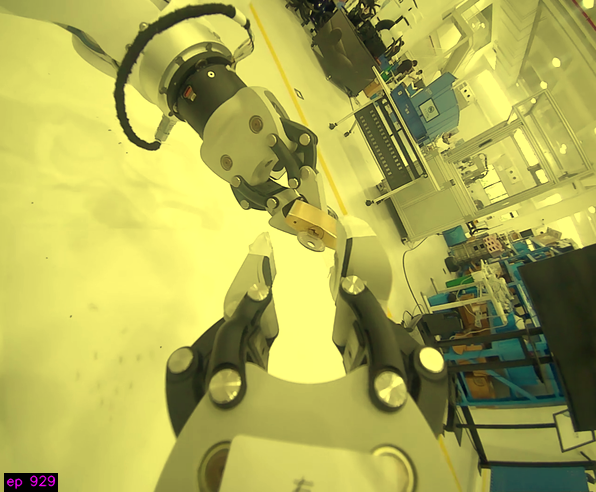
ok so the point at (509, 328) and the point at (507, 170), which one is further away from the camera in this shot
the point at (507, 170)
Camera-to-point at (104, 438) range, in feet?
0.7 feet
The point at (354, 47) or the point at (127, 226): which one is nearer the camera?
the point at (127, 226)
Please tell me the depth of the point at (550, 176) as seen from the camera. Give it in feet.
6.8 feet
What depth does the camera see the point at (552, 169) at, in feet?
6.7 feet
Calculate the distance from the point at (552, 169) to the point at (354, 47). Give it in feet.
9.8 feet
